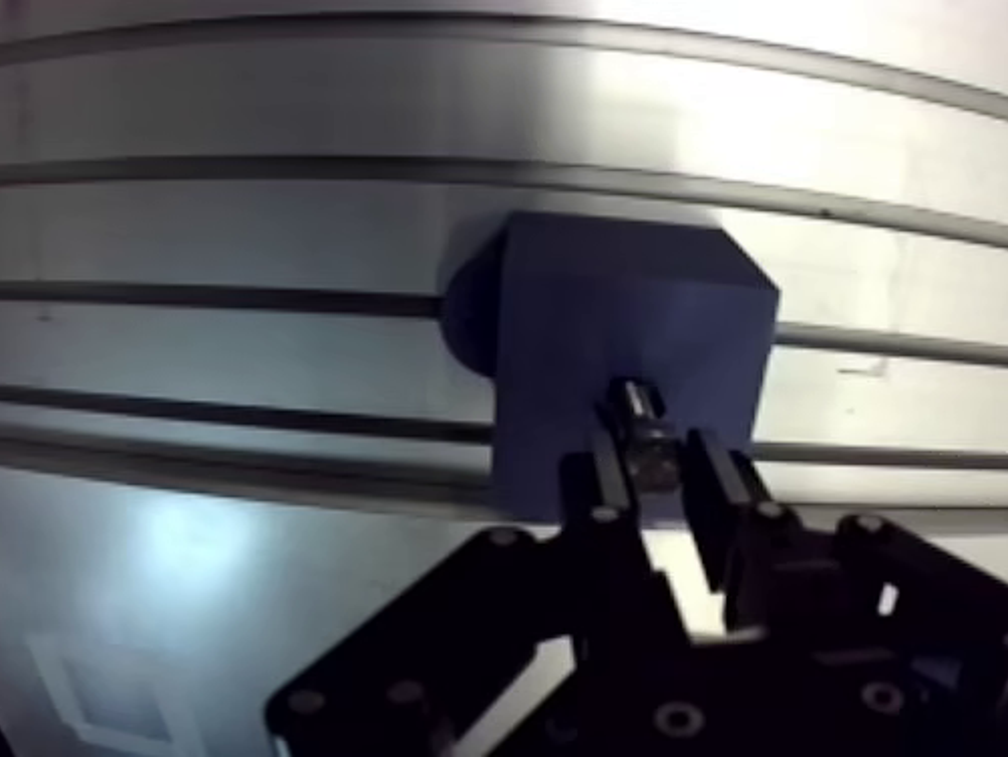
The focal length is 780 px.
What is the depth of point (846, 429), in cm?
29.1
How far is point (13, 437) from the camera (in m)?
0.307
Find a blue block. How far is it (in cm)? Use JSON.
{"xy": [626, 323], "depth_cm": 20.4}
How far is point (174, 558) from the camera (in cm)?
31.6
